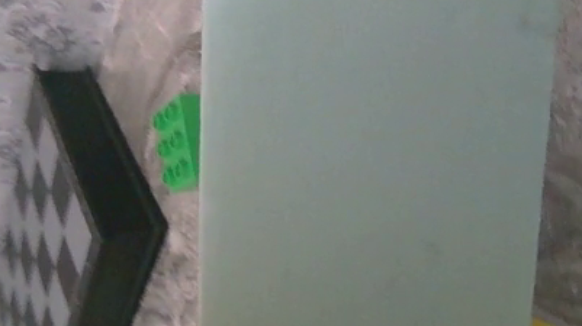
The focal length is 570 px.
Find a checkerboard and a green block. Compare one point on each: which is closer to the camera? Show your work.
Checkerboard: at (74, 228), depth ≈ 37.7 cm
Green block: at (177, 142), depth ≈ 30.2 cm
Comparison: 30.2 < 37.7
Closer: green block
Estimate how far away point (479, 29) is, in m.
0.06
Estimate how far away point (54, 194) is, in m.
0.41
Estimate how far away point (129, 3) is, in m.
0.39
